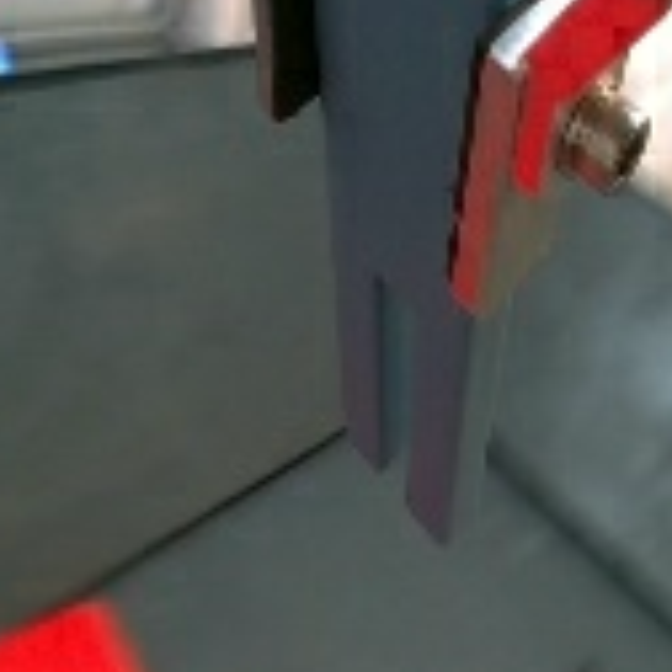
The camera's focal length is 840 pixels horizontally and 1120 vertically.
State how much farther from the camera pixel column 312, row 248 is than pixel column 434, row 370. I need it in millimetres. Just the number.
425

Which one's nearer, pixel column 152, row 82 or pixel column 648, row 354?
pixel column 152, row 82

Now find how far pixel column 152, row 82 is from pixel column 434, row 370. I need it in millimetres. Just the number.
389

